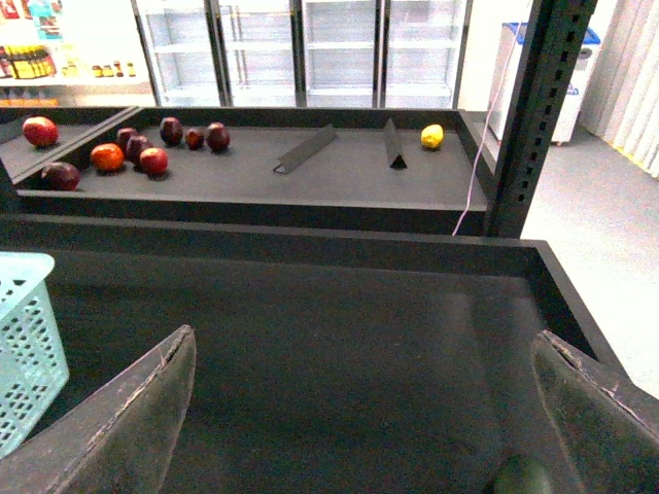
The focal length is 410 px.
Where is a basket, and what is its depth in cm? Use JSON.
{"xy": [33, 362], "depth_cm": 48.5}
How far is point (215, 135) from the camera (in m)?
1.354
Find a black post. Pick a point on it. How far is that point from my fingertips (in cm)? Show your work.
Where the fingertips would meet: at (362, 343), depth: about 10.0 cm
Black post: at (559, 21), depth: about 56.8 cm
Forward = object depth - fingertip depth = 56.8 - 10.0 = 46.8 cm
Right of the fingertips: about 31.4 cm
Down from the fingertips: about -34.6 cm
Distance = sqrt(forward^2 + right^2 + down^2) = sqrt(46.8^2 + 31.4^2 + (-34.6)^2) = 66.1 cm
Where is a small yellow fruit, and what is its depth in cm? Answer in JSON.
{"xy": [434, 133], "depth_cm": 133.5}
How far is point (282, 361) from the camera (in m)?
0.606
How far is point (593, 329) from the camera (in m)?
0.557
